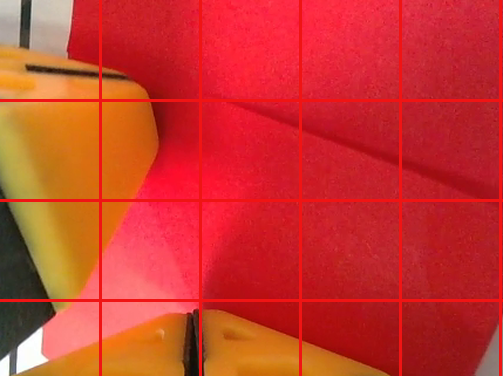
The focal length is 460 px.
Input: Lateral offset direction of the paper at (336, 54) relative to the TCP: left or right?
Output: right
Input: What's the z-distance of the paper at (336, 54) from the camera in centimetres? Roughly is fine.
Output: 7 centimetres
